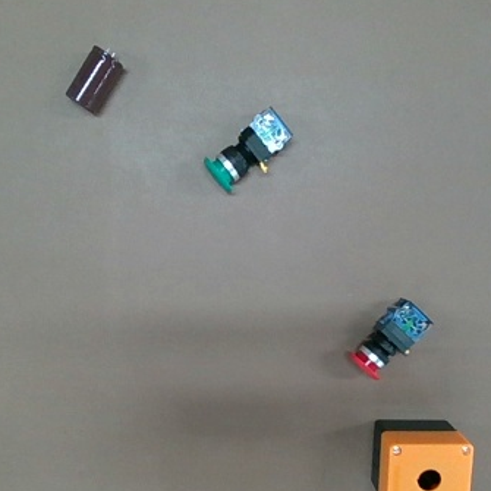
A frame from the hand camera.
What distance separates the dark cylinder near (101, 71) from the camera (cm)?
The dark cylinder near (101, 71) lies at roughly 50.1 cm from the camera.
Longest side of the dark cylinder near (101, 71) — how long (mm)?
At full length, the dark cylinder near (101, 71) measures close to 53 mm.
